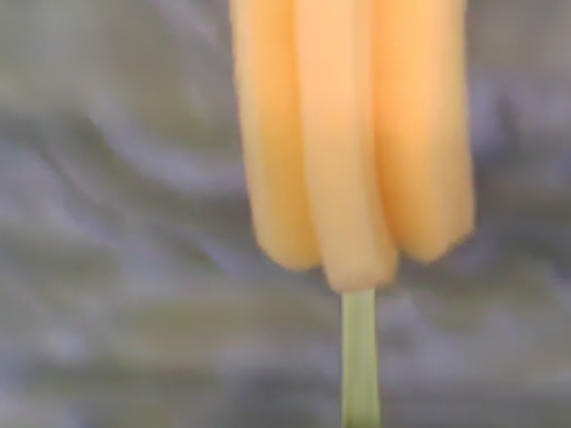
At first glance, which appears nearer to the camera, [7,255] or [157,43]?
[157,43]

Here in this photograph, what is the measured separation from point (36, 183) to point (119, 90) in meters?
0.037

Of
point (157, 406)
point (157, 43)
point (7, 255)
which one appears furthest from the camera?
point (157, 406)

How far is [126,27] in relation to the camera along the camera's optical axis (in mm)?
233

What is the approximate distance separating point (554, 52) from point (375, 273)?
93mm

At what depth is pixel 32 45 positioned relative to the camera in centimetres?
24.0

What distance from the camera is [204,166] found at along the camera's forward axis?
0.253 meters

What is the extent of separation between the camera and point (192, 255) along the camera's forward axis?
27.1 cm

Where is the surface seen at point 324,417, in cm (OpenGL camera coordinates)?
(1.2, -6.0, -30.0)

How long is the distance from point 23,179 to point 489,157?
118 millimetres

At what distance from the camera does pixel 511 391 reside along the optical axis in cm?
28.6

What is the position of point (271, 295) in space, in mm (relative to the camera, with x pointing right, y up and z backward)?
(-4, -22, -276)

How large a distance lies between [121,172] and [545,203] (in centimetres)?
10.7

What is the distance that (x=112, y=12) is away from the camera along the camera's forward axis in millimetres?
231

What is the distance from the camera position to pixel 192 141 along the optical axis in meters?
0.250

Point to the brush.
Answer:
(344, 88)

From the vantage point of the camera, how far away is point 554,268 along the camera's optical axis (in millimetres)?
259
